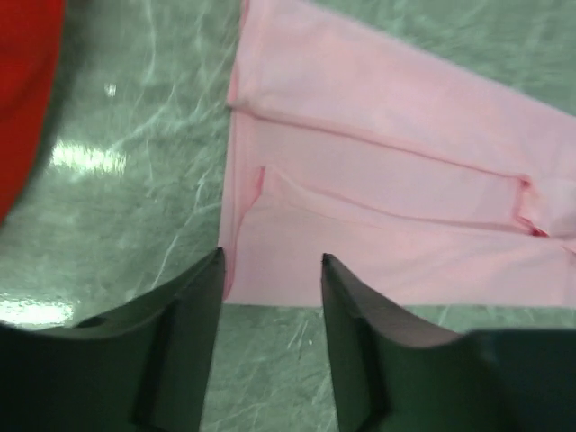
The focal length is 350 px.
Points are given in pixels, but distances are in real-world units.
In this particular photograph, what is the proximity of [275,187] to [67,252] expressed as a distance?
0.16 m

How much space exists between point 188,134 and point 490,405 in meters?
0.26

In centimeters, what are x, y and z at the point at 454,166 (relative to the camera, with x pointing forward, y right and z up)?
(37.4, 17.9, 5.6)

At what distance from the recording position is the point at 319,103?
29.7 cm

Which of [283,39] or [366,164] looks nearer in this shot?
[283,39]

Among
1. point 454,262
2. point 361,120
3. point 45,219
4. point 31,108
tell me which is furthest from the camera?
point 454,262

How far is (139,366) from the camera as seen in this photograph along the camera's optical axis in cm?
6.6

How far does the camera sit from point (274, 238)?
293 mm

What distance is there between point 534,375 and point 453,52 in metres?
0.41

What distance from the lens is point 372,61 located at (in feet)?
1.05

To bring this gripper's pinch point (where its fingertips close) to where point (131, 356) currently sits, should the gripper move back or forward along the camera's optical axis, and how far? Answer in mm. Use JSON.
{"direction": "back", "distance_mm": 87}

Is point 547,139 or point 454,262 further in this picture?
point 547,139

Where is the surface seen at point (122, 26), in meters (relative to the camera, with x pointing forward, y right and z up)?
(0.238, -0.112, 0.131)

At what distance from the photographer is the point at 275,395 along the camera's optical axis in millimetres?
306

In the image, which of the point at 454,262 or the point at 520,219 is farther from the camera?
the point at 520,219

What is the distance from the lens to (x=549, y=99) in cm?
43.6

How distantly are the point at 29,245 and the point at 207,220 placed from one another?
0.12 meters

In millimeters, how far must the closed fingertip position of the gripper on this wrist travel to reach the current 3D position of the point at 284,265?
151

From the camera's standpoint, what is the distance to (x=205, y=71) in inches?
10.34

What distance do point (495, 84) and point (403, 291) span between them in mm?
257

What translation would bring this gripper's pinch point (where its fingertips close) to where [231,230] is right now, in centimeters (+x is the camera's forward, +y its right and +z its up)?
(12.9, -3.7, 0.8)

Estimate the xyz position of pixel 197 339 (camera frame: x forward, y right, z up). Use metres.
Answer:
(0.107, -0.027, -0.037)

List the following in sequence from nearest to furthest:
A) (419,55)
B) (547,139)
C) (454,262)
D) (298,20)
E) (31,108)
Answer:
(31,108) < (298,20) < (419,55) < (454,262) < (547,139)

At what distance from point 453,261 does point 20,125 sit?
15.32 inches

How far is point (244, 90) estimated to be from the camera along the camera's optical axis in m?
0.26

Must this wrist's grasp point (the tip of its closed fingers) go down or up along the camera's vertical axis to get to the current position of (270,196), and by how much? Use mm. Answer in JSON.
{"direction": "up", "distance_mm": 35}

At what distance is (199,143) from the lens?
26.5cm
